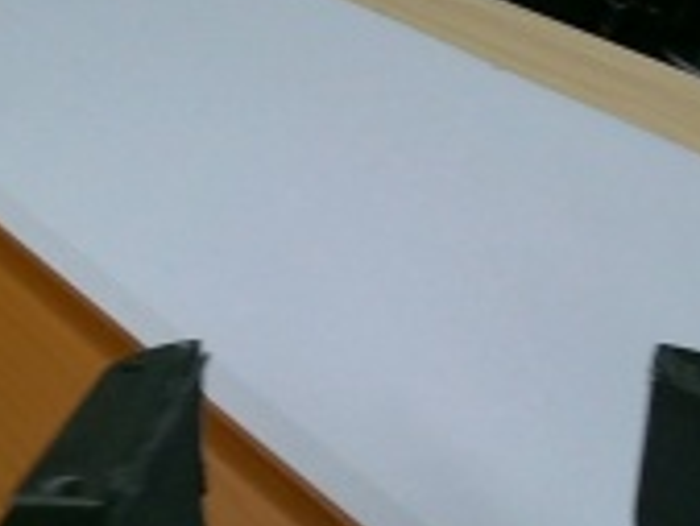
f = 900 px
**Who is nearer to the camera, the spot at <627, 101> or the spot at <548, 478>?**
The spot at <548, 478> sits closer.

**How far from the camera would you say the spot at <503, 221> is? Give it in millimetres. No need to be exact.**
The spot at <503, 221> sits about 352 millimetres away.

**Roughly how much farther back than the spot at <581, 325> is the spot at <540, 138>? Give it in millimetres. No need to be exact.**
Depth difference is 86 millimetres.

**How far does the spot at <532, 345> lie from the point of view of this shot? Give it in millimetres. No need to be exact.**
Estimated at 301 millimetres.

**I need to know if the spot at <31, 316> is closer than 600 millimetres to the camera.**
Yep.

